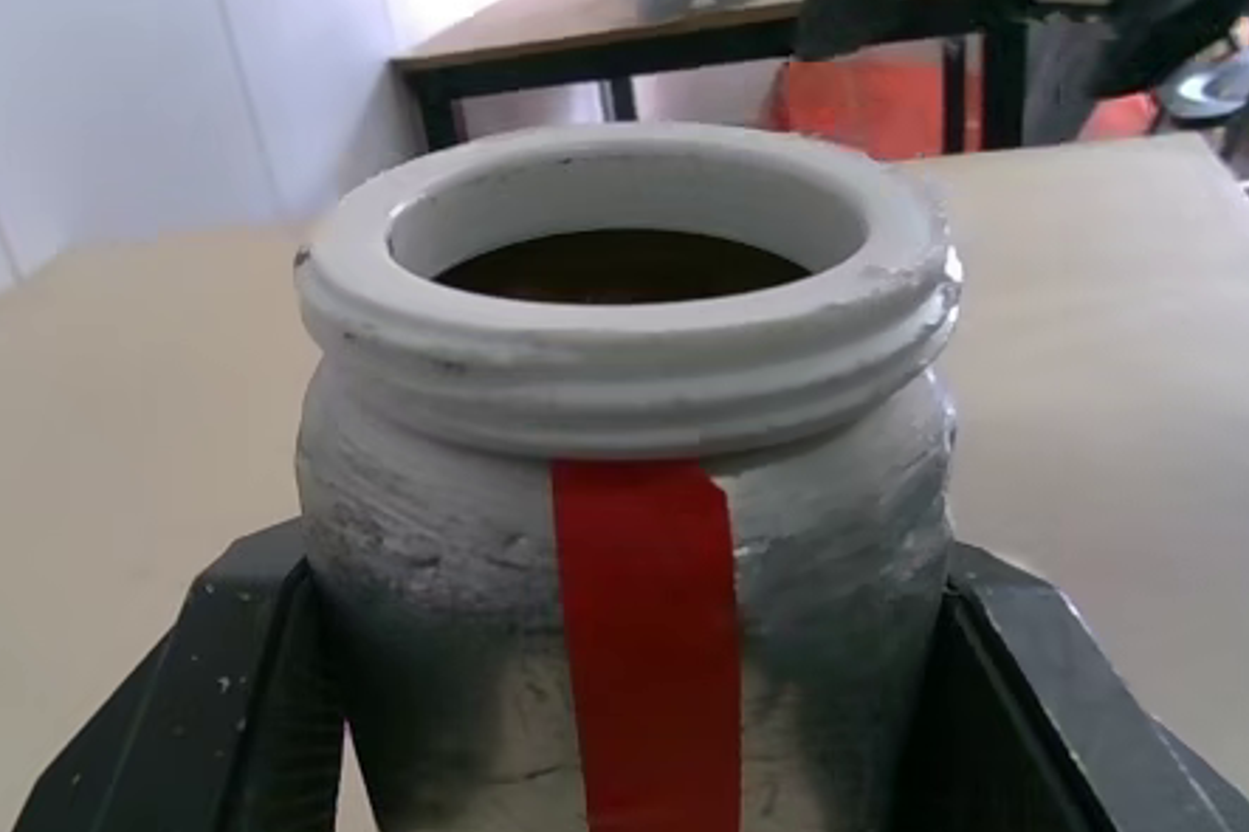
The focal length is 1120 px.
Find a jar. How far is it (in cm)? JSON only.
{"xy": [621, 466], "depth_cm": 6.3}
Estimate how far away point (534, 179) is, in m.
0.082
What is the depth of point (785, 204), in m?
0.079
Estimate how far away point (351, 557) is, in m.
0.072
